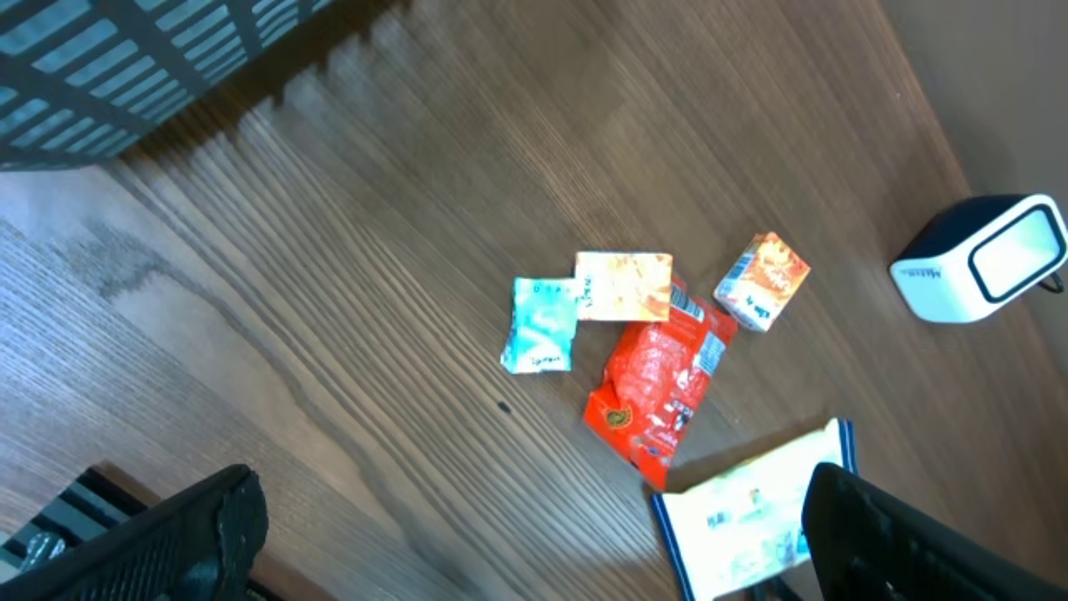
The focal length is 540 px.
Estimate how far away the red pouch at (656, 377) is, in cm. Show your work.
Physical size ≈ 13.8 cm
Opposite edges: (621, 454), (693, 300)
Size in the image = √((693 − 621)² + (454 − 300)²) = 170 px
Depth = focal length × physical size ÷ size in the image = 540 × 13.8 ÷ 170 = 43.8 cm
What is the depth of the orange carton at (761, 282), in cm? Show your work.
Physical size ≈ 7.6 cm
Opposite edges: (735, 317), (788, 248)
Size in the image = √((788 − 735)² + (317 − 248)²) = 87 px
Depth = focal length × physical size ÷ size in the image = 540 × 7.6 ÷ 87 = 47.2 cm
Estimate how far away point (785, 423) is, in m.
0.533
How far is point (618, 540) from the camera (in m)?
0.484
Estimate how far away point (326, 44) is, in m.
0.360
